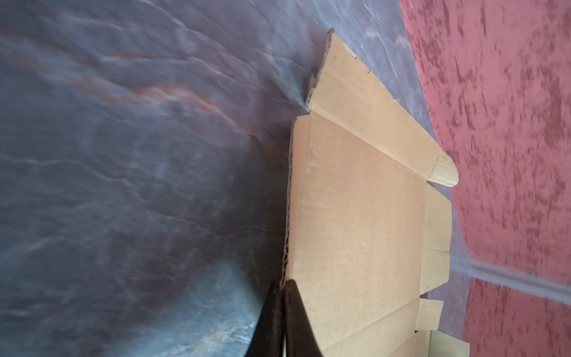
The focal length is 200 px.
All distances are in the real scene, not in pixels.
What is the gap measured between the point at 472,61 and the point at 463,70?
0.01m

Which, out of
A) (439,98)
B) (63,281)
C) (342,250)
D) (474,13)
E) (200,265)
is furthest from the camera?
(439,98)

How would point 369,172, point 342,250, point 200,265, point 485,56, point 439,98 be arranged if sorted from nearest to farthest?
1. point 200,265
2. point 342,250
3. point 369,172
4. point 485,56
5. point 439,98

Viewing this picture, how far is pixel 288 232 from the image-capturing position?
126mm

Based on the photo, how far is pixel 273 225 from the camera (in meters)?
0.13

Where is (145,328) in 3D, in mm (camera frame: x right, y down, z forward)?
(-59, 59, 85)

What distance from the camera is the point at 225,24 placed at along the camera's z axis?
10.3 centimetres

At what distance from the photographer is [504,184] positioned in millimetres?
380

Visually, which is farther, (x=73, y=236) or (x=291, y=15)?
(x=291, y=15)

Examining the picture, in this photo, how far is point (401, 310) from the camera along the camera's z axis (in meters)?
0.24

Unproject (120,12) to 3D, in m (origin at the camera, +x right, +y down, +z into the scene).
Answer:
(-0.064, -0.060, 0.076)

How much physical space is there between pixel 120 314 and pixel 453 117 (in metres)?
0.45

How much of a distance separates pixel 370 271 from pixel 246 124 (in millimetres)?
167

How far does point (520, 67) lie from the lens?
0.25m

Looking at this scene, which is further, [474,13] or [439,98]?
[439,98]

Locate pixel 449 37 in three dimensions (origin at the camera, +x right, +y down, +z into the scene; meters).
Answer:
(0.212, -0.171, 0.262)

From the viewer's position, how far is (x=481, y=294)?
0.61 metres

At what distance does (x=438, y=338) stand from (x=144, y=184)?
459mm

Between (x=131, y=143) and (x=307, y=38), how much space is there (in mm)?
127

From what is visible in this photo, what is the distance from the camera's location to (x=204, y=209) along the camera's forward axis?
0.325ft

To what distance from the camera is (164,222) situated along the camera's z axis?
88mm

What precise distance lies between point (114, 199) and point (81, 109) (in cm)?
3.2
